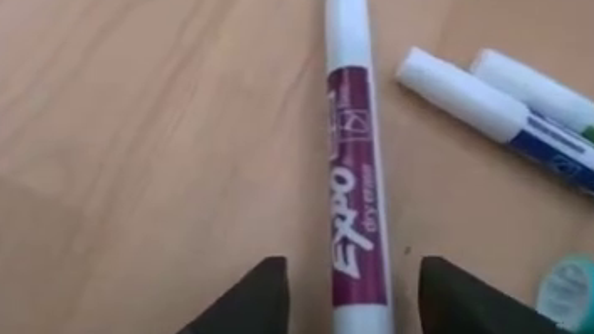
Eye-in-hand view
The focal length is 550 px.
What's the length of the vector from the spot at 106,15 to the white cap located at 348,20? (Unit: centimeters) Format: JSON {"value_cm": 5.1}
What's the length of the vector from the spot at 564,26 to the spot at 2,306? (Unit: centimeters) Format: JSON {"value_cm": 14.7}
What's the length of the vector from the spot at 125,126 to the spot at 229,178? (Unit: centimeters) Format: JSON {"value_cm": 2.3}
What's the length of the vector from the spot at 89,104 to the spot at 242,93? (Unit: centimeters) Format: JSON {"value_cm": 3.1}
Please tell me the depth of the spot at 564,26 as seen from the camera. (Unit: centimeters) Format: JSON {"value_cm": 14.5}
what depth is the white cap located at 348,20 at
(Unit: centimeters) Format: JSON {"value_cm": 12.1}
